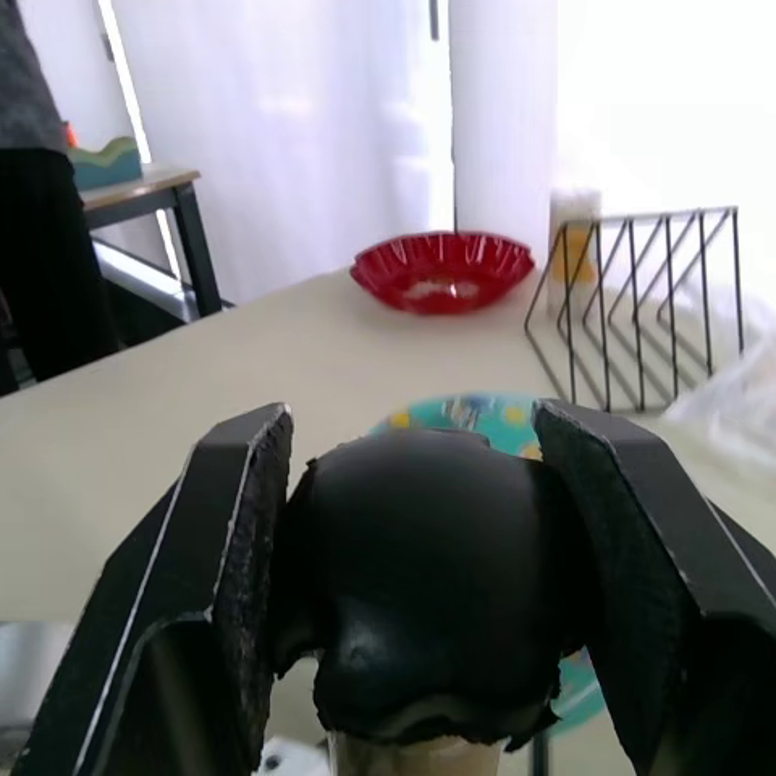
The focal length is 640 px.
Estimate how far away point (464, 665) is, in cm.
6.4
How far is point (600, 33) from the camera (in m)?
0.798
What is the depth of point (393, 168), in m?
1.206
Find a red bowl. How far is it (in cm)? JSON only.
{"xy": [442, 274], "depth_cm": 92.8}
